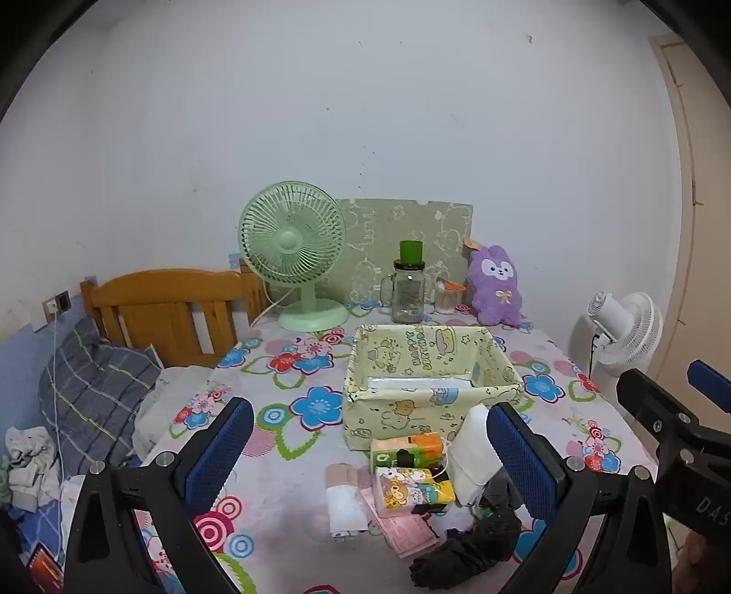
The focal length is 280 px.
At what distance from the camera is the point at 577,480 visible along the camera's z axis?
0.170 ft

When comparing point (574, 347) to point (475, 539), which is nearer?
point (475, 539)

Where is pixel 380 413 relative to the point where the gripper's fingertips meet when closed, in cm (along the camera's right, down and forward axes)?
(1.2, 6.0, 14.3)

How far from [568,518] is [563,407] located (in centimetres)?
40.6

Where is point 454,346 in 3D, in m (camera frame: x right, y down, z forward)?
(0.126, 0.039, 0.400)

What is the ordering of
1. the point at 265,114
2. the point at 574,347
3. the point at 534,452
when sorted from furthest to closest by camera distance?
the point at 574,347 > the point at 265,114 > the point at 534,452

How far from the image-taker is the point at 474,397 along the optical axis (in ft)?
0.864

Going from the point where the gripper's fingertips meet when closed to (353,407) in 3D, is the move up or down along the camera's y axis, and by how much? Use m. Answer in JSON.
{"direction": "down", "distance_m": 0.052}

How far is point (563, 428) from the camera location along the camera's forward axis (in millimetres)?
305

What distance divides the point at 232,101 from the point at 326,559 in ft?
3.149

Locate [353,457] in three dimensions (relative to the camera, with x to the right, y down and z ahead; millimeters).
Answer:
(-18, 160, 300)

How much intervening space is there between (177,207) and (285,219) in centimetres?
49.2

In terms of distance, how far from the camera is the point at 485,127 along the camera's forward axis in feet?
1.882

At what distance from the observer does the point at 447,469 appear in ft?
0.838

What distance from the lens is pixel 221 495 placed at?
0.760ft

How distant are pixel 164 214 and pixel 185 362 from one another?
0.509 meters

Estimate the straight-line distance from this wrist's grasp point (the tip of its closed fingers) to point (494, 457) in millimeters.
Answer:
159

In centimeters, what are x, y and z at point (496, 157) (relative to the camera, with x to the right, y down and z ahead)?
(34.2, -43.3, 60.5)

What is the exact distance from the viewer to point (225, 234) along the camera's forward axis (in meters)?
0.697

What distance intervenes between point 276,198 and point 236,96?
0.451m

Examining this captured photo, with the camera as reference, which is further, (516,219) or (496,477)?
(516,219)

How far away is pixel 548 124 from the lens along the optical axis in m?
0.542

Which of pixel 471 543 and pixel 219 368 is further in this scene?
pixel 219 368

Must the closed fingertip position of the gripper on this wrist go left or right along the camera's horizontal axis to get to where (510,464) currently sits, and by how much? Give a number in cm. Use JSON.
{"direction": "right", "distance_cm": 5.1}

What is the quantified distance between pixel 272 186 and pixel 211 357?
629 mm

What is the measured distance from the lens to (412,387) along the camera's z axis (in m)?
0.405

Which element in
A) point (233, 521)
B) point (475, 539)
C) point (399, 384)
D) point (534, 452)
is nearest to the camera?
point (534, 452)
